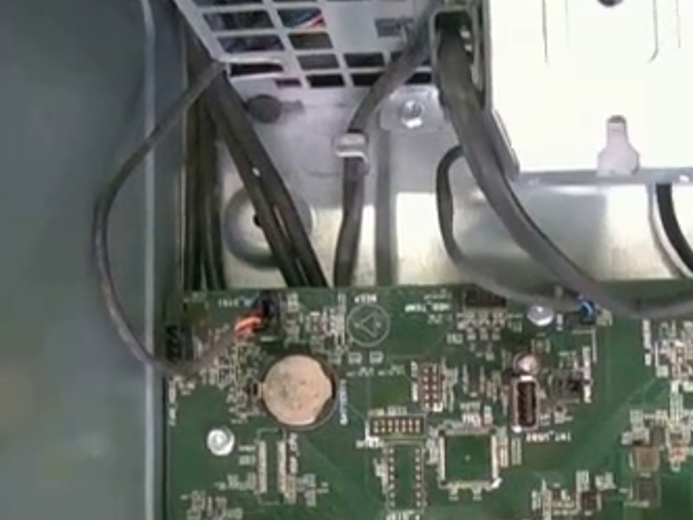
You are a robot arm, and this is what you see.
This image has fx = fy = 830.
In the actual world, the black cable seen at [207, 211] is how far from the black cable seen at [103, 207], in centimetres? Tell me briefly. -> Best guess: 5.6 centimetres.
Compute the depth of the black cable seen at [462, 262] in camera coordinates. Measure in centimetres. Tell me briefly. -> Roughly 24.9 centimetres from the viewpoint.
